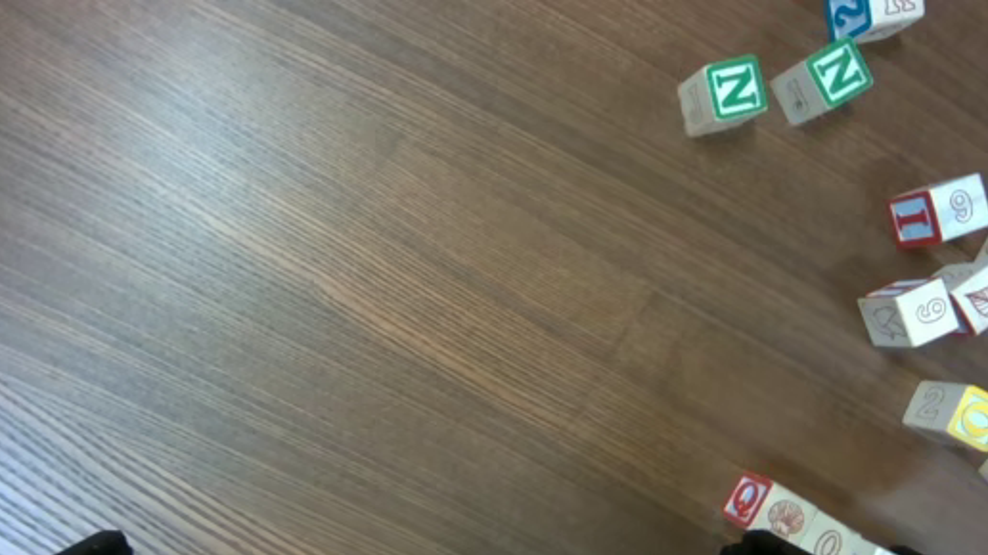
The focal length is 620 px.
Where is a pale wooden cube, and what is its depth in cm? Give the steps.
Position in the image: (958, 414)
Opposite edges: (951, 443), (964, 385)
Apparent span = √((964 - 951)² + (443 - 385)²) = 59 px
Real span ≈ 3.3 cm
Distance from the camera = focal length · real span / apparent span = 620 · 3.3 / 59 = 34.7 cm
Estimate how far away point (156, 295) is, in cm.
32.9
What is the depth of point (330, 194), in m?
0.34
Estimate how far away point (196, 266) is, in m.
0.33
